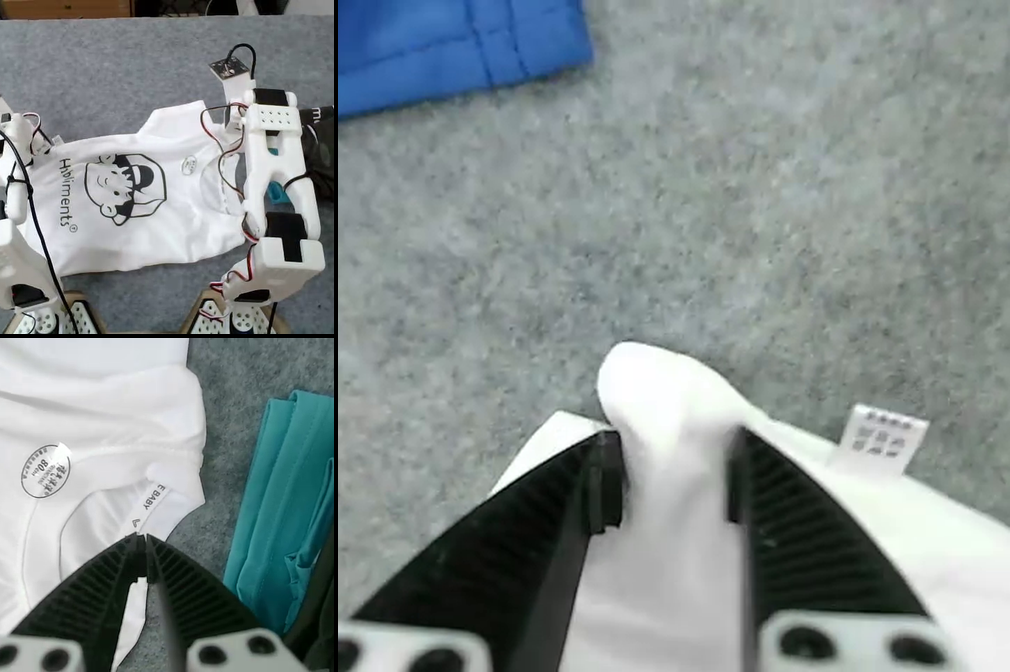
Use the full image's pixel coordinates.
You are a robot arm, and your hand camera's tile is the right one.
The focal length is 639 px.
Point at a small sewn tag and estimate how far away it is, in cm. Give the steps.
Pixel: (880, 436)
Edge pixels: (843, 434), (913, 453)
Size in pixels = √((913 - 843)² + (453 - 434)²) = 73 px
True size ≈ 1.5 cm
Depth = focal length × true size / size in pixels = 639 × 1.5 / 73 = 13.1 cm
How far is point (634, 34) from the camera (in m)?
0.115
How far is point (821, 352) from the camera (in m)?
0.131
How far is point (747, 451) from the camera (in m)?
0.118
